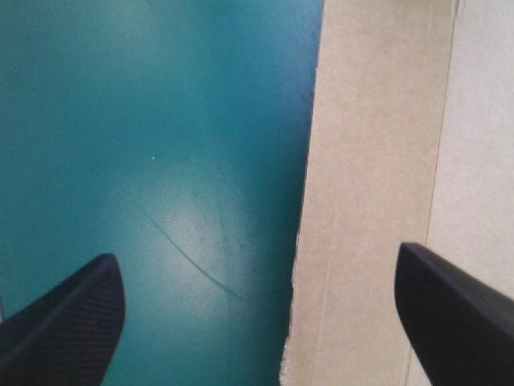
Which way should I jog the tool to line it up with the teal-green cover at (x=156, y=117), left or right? left
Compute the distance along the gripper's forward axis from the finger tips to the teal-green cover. about 7.5 in
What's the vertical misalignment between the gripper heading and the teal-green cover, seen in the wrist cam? 0.3 in up
